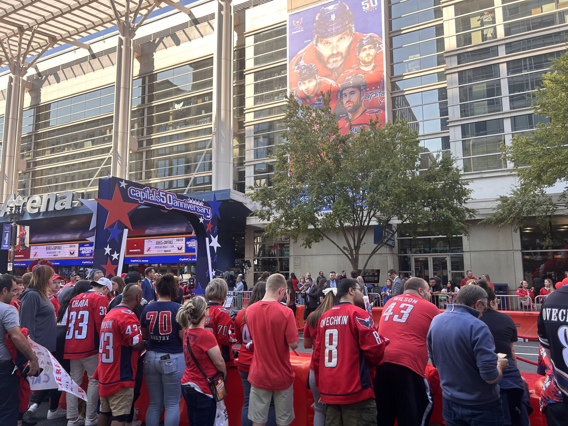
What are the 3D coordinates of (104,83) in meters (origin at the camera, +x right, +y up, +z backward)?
(-18.35, 13.27, -43.28)

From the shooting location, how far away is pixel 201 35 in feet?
124

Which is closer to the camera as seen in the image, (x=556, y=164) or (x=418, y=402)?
(x=418, y=402)

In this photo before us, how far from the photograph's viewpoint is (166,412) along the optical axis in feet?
16.9

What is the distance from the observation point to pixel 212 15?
37250mm

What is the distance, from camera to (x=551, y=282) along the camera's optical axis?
20.9 metres

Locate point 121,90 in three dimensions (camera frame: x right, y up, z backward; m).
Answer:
(-14.12, 10.66, -36.78)

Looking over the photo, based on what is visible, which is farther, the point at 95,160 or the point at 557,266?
the point at 95,160

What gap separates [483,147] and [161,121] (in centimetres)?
2750

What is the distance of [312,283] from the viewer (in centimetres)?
1723

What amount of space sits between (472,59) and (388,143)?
1229 cm

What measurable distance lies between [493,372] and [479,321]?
0.42 meters

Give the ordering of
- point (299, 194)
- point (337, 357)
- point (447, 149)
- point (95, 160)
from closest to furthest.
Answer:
1. point (337, 357)
2. point (299, 194)
3. point (447, 149)
4. point (95, 160)

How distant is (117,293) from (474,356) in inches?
262

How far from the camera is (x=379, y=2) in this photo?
2853 centimetres

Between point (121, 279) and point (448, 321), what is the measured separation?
6.38 meters

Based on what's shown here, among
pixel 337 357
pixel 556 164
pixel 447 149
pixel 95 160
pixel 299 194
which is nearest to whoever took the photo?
pixel 337 357

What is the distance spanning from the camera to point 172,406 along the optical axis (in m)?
5.11

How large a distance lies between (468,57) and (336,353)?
27.4m

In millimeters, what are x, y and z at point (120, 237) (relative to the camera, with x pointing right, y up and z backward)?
(-6285, -931, -16203)

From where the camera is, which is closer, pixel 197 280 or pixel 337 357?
pixel 337 357

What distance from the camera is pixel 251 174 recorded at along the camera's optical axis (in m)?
33.4

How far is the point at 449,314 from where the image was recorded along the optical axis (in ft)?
12.9
